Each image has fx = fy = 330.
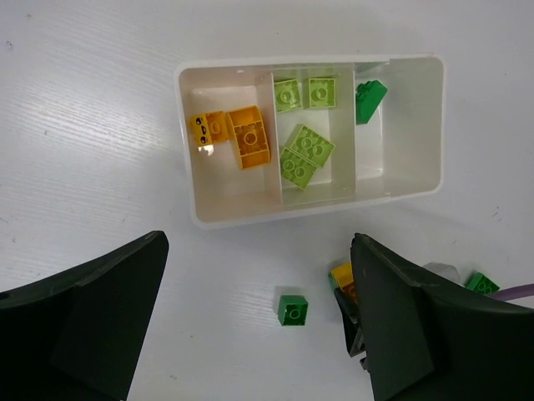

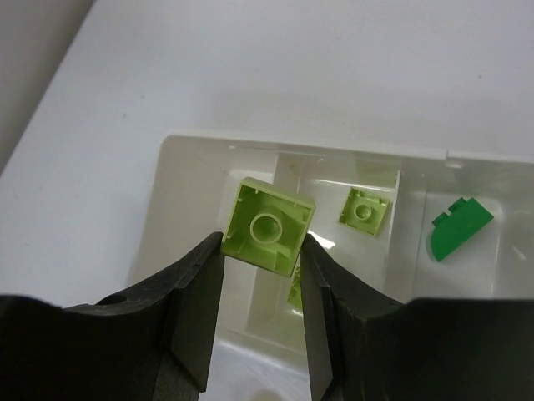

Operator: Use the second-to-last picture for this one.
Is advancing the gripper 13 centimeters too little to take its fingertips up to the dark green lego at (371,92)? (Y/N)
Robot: Y
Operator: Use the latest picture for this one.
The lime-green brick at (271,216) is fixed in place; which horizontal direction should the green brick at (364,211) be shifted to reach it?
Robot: left
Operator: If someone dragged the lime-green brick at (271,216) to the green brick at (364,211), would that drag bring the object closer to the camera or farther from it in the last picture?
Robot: farther
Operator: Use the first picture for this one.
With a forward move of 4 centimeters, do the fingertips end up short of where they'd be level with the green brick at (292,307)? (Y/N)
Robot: Y
